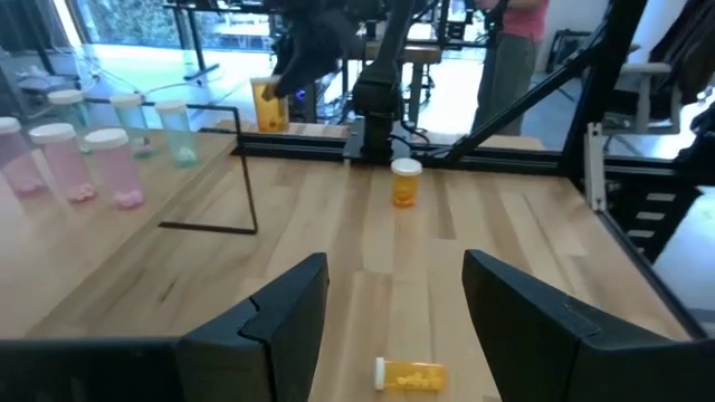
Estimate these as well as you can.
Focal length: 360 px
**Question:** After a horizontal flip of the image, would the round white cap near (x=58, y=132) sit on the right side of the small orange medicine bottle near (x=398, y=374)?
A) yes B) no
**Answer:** A

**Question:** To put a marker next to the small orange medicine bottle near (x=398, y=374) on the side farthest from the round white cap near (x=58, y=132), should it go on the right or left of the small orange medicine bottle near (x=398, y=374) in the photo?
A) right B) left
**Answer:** A

